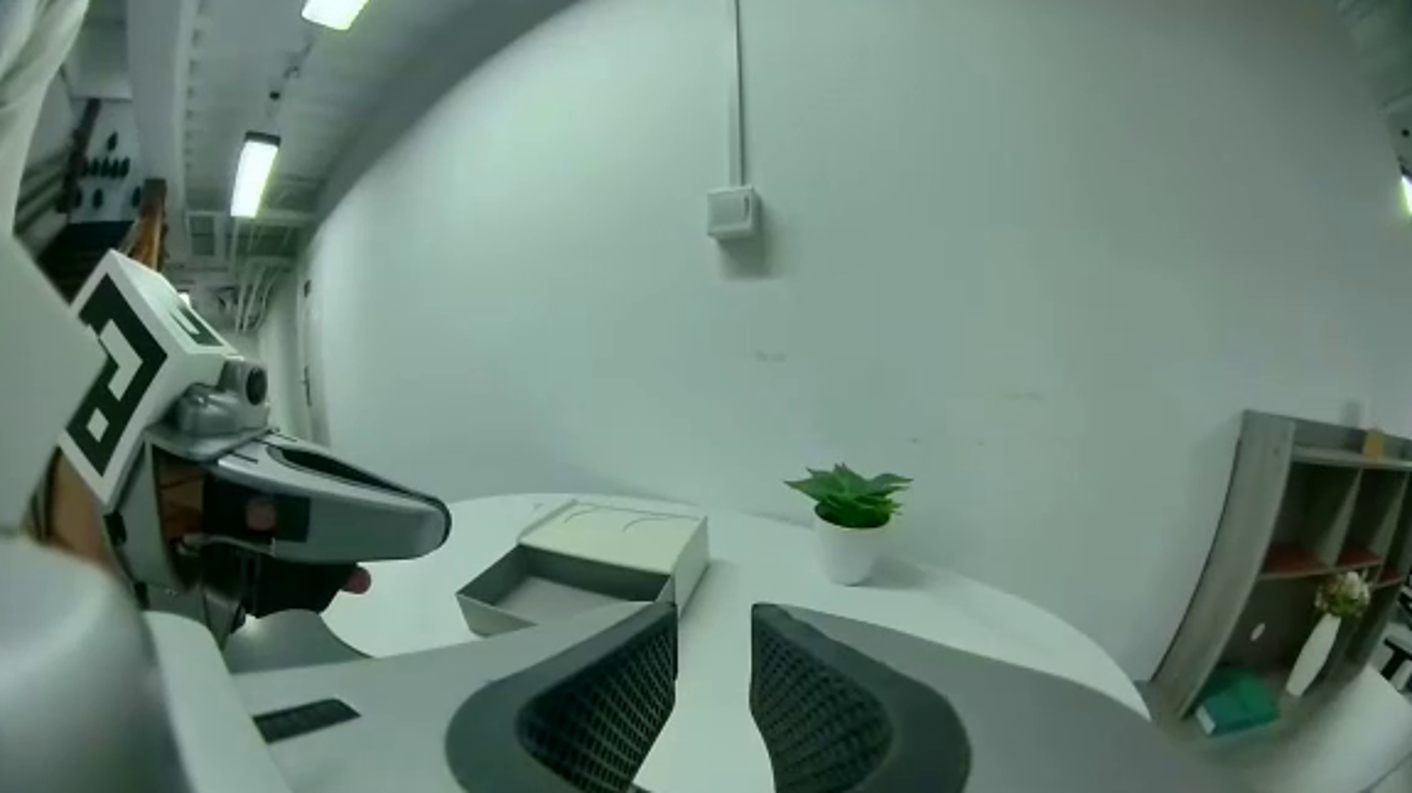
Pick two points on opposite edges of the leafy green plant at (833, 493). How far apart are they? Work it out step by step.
Physical size ≈ 16.3 cm
Opposite edges: (788, 485), (899, 506)
Apparent size = √((899 − 788)² + (506 − 485)²) = 113 px
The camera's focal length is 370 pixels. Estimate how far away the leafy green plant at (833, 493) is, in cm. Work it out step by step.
Distance = focal length × physical size ÷ apparent size = 370 × 16.3 ÷ 113 = 53.4 cm
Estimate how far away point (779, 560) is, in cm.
57.2
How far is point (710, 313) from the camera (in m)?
0.71
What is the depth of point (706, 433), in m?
0.76
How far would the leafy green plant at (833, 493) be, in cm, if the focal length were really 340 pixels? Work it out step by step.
Distance = focal length × physical size ÷ apparent size = 340 × 16.3 ÷ 113 = 49.0 cm
